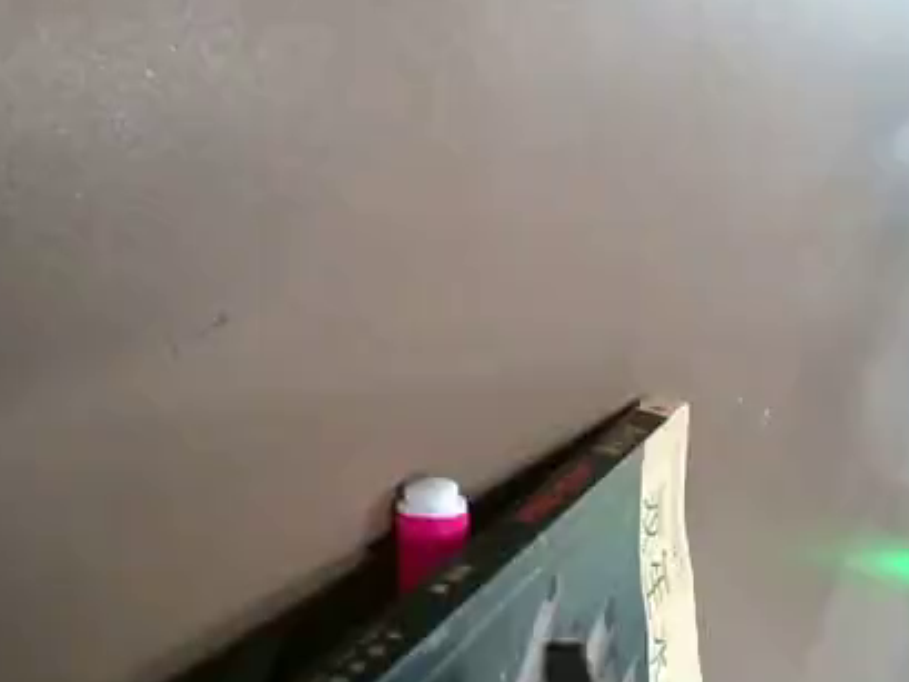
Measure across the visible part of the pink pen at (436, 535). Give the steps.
Real size: about 1.5 cm
Edge pixels: (396, 535), (467, 535)
Size in the image = 467 - 396 = 71 px
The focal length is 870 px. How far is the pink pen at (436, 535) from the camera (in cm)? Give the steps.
Distance = focal length * real size / size in the image = 870 * 1.5 / 71 = 18.4 cm
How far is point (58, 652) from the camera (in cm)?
12.4
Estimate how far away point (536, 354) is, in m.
0.232
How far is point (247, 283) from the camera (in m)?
0.149
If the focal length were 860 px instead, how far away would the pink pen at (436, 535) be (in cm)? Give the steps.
Distance = focal length * real size / size in the image = 860 * 1.5 / 71 = 18.2 cm
